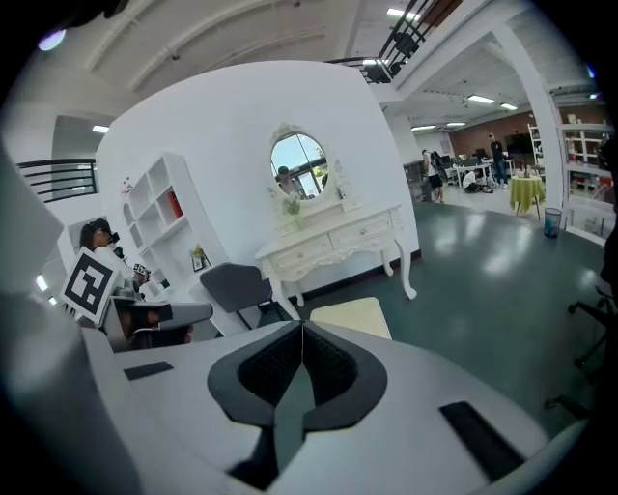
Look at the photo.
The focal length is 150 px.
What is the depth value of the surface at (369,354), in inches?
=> 2.4 inches
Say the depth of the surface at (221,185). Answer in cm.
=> 114.5 centimeters
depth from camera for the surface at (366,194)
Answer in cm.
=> 115.8 centimeters
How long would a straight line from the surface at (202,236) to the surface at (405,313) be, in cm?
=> 176.5 centimeters
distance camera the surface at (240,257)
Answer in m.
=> 1.351 meters
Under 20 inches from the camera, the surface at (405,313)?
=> no
